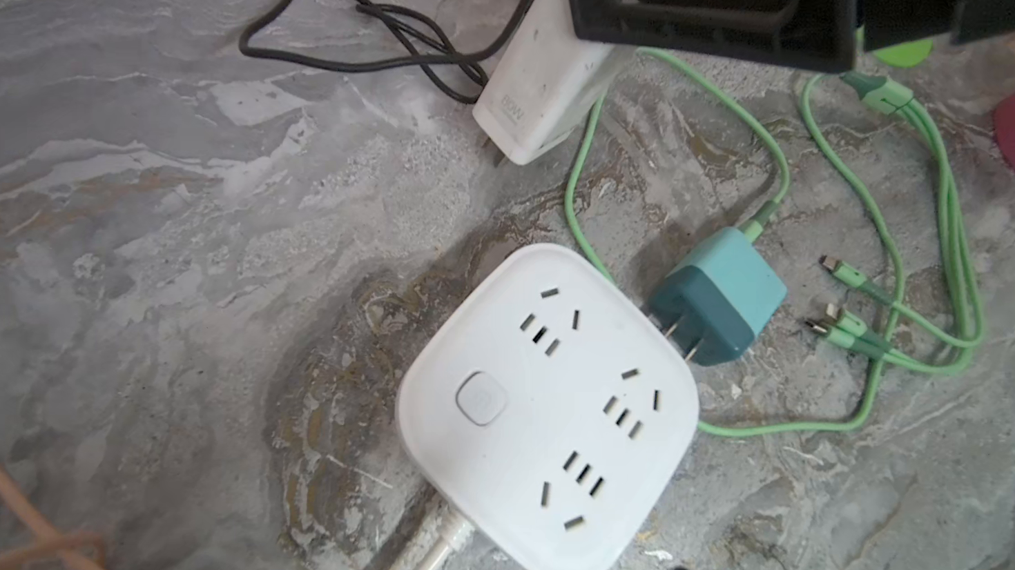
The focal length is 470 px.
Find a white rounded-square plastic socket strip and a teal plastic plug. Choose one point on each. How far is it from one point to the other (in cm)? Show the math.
White rounded-square plastic socket strip: pixel (545, 416), depth ≈ 16.6 cm
Teal plastic plug: pixel (721, 304), depth ≈ 19.6 cm
Difference in the image plane ≈ 8.8 cm
Depth difference = 19.6 − 16.6 = 3.0 cm
Straight-line distance = √(difference in the image plane² + depth difference²) = √(8.8² + 3.0²) = 9.3 cm
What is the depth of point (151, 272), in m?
0.175
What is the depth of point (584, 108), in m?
0.191
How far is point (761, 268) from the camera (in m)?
0.206
